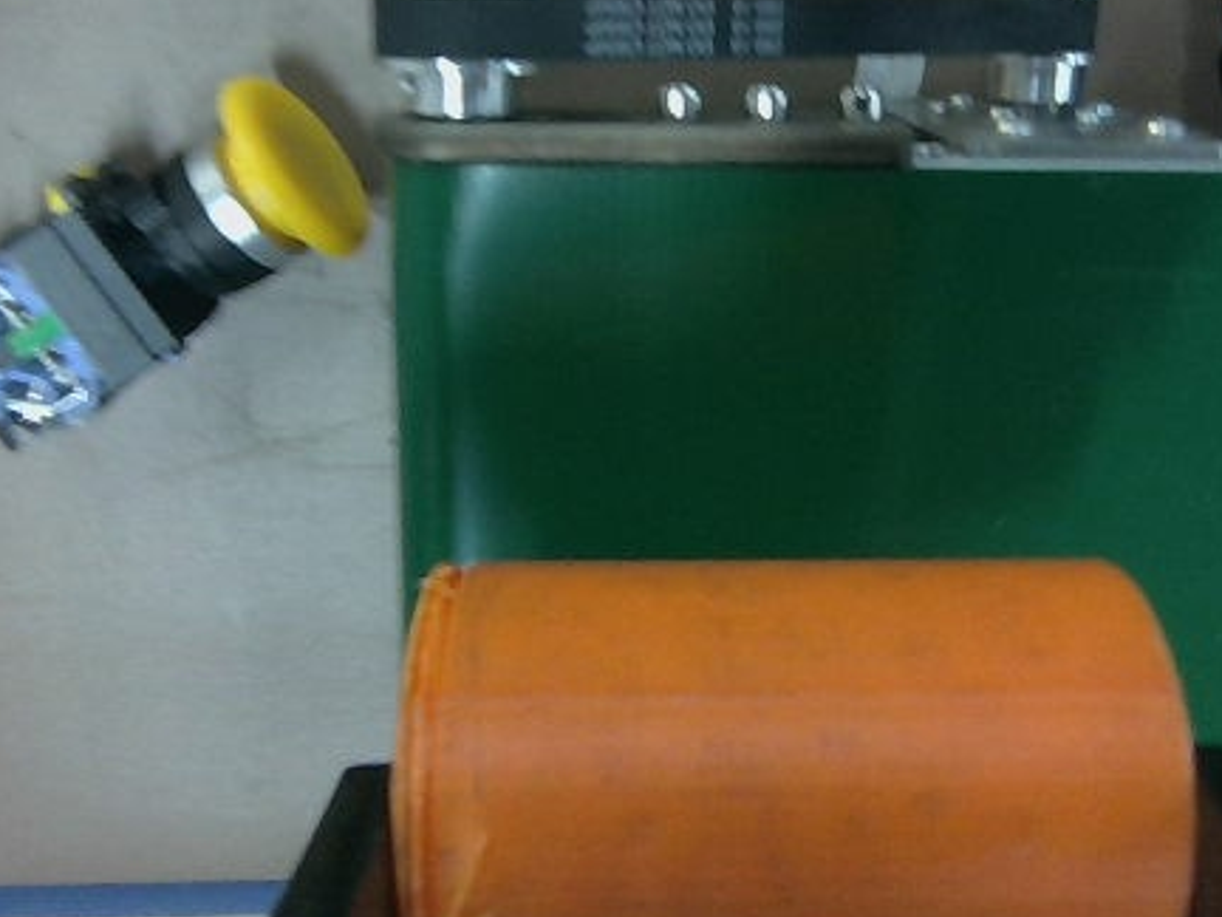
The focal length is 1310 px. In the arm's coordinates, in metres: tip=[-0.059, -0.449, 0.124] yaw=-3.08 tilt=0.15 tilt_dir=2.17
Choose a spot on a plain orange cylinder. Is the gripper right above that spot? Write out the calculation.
Plain orange cylinder: pixel (677, 771)
Where the gripper would land: (777, 792)
Error right in the image ≈ -0.014 m
Error up in the image ≈ 0.023 m
Image right, in the arm's axes = (cos(yaw), sin(yaw)) = (cos(-3.08), sin(-3.08)) = (-0.998, -0.062)
Image up, in the arm's axes = (-sin(yaw), cos(yaw)) = (0.062, -0.998)
Move = error right × image right + error up × image up = -0.014 × (-0.998, -0.062) + 0.023 × (0.062, -0.998) = (0.015, -0.022) m
Goal = tip + move = (-0.059, -0.449) + (0.015, -0.022) = (-0.044, -0.471) m
Distance to move = √(0.015² + (-0.022)²) = 0.027 m
Lined up (within 0.02 m)? 0.027 ≥ 0.02, so no
